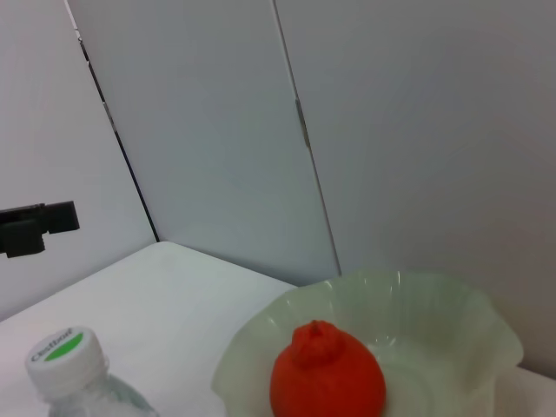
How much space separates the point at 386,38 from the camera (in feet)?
1.268

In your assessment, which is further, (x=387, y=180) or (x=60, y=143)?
(x=60, y=143)

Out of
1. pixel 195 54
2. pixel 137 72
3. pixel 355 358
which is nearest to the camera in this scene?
pixel 355 358

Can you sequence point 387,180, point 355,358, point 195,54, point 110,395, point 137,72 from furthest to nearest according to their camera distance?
point 137,72
point 195,54
point 387,180
point 355,358
point 110,395

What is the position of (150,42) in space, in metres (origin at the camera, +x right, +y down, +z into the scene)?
(-0.153, -0.192, 0.608)

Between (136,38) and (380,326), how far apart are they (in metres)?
0.431

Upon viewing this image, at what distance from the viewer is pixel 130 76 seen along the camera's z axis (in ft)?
2.210

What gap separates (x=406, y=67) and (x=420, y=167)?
77 mm

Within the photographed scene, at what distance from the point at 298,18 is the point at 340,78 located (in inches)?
2.42

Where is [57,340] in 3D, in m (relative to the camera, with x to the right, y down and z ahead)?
(-0.105, 0.061, 0.247)

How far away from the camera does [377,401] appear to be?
36.5cm

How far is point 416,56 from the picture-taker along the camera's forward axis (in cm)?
37.3

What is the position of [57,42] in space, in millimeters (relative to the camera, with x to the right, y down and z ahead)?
(-298, -221, 701)

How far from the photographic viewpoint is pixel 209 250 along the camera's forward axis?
0.742 meters

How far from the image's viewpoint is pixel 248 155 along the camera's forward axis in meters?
0.578

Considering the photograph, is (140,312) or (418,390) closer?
(418,390)

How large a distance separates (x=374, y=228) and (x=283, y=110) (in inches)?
5.61

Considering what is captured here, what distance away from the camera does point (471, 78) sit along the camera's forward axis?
347mm

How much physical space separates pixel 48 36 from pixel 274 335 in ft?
1.680

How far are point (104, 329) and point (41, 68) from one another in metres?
0.351

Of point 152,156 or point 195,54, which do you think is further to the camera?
point 152,156

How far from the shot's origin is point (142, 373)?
516 mm

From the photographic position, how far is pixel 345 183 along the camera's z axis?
1.592 feet
